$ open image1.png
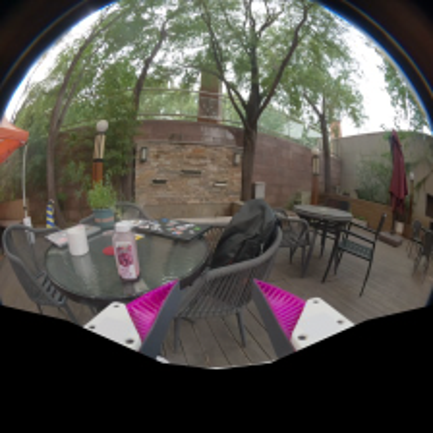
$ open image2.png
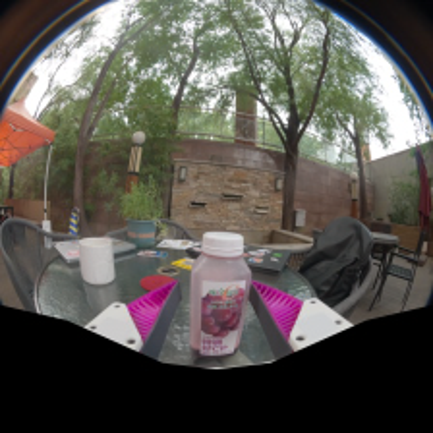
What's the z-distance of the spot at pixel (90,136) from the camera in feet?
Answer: 6.8
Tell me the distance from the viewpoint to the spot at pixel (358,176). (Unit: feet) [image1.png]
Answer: 13.1
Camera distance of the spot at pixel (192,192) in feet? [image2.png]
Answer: 10.3
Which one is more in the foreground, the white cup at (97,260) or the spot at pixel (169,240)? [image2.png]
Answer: white cup at (97,260)
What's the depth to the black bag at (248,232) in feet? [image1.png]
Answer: 2.4
